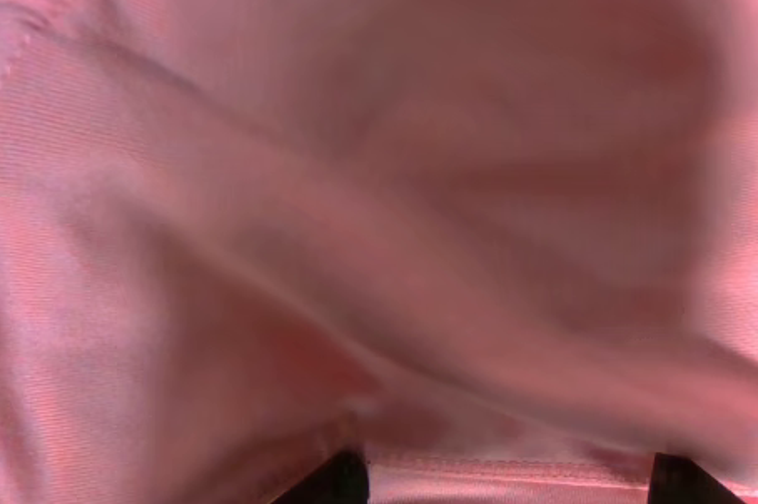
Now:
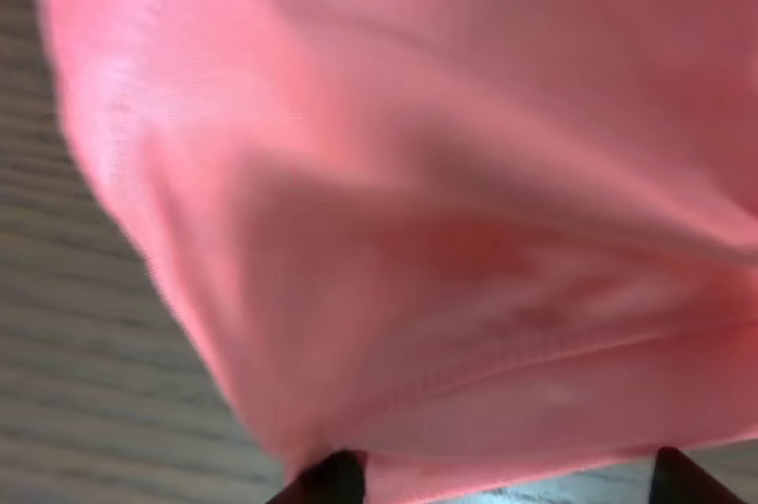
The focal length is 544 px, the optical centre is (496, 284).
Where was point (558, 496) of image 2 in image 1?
out of view
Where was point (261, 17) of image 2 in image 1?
[33, 268]
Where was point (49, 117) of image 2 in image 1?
out of view
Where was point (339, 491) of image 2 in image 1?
on the gripper
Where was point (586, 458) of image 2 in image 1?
out of view
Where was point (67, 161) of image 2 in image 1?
out of view
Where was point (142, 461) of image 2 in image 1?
out of view
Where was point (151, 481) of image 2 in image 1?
out of view
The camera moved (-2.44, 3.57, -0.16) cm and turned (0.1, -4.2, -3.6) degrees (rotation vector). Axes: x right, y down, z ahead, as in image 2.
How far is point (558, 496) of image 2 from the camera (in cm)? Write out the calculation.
In image 1: out of view, so can't triangulate
Depth by eye ≈ 10.8 cm
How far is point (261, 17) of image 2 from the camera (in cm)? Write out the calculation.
In image 1: (33, 268)
Lens distortion: small
With the camera's turn undone = (33, 268) rotated by (-0.1, 4.2, 3.6) degrees = (100, 244)
Parallax in y = 244 - 17 = 227 px
Pixels from centre = 244 - 284 = -40 px
Depth = (focal length × move down - pixels from centre × move ahead) / parallax = (544 × 3.57 - (-40) × (-0.16)) / 227 = (1942.08 - 6.4) / 227 = 1935.68 / 227 = 8.5 cm
